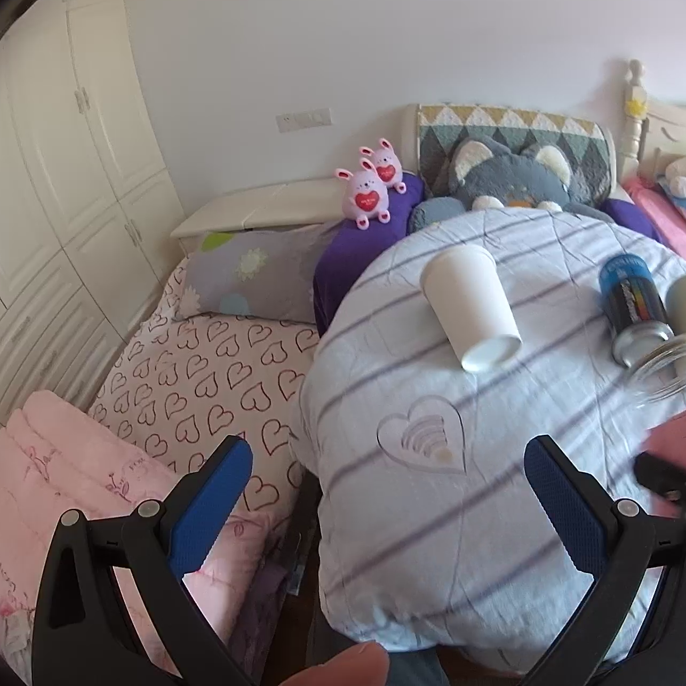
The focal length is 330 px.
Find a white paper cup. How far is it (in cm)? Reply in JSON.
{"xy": [470, 308], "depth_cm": 24.7}
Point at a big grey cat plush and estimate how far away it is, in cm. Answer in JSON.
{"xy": [516, 177], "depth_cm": 80.2}
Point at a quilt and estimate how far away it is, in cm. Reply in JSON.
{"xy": [422, 436], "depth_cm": 23.3}
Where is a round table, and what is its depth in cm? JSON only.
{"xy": [500, 500], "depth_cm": 19.2}
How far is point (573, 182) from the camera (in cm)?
81.3
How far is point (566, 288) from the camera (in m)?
0.33
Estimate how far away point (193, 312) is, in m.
1.06
